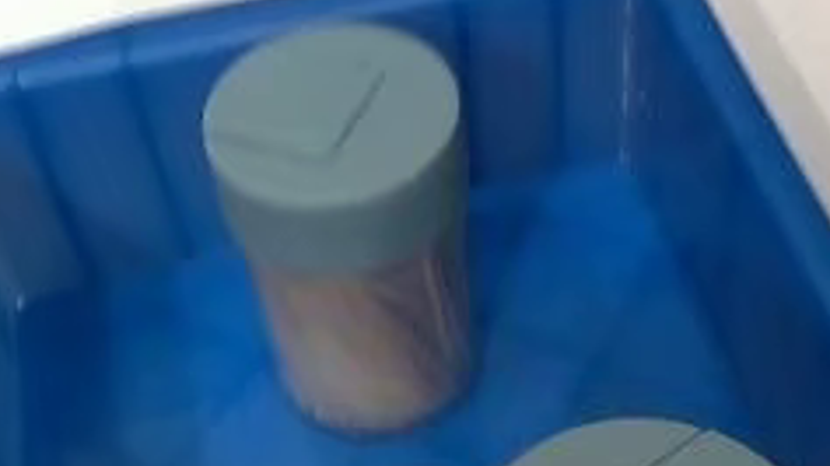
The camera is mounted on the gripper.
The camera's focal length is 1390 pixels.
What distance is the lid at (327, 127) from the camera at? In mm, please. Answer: 262 millimeters.
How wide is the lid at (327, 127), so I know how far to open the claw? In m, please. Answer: It's about 0.047 meters across.
